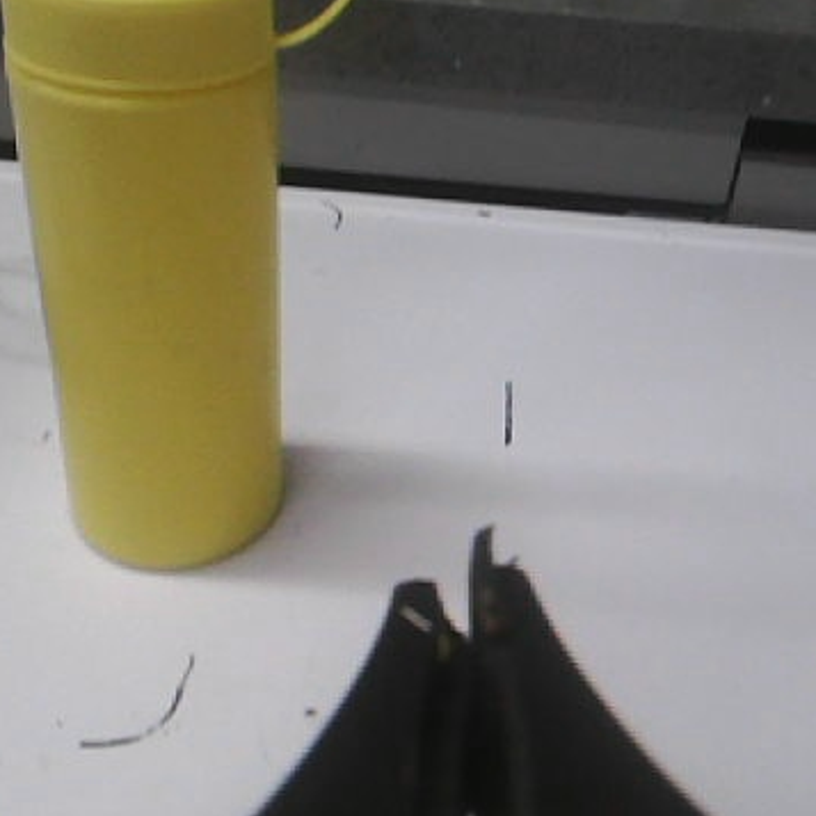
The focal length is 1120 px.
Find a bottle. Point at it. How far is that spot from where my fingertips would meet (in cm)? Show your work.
Where the fingertips would meet: pixel (472, 664), depth: about 11.7 cm
Bottle: pixel (138, 10), depth: about 23.8 cm
Forward = object depth - fingertip depth = 23.8 - 11.7 = 12.1 cm
Right of the fingertips: about -6.7 cm
Down from the fingertips: about -10.5 cm
Straight-line distance = sqrt(forward^2 + right^2 + down^2) = sqrt(12.1^2 + (-6.7)^2 + (-10.5)^2) = 17.4 cm
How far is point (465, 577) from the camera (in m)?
0.333
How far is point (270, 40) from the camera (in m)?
0.269
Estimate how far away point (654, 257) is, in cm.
50.7
